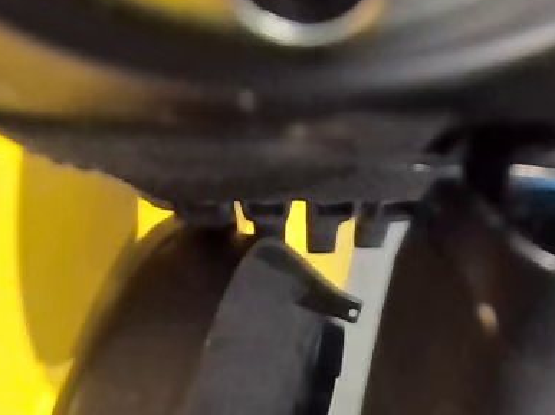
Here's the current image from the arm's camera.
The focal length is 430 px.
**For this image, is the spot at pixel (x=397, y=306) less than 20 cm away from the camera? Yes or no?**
yes

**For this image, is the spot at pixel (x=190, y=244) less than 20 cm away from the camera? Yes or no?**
yes

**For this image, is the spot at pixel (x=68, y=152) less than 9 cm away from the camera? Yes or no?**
yes

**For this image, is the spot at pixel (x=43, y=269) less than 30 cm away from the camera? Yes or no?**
yes

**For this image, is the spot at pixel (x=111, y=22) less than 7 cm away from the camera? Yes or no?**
yes

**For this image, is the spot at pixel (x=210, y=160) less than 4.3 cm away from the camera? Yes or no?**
no

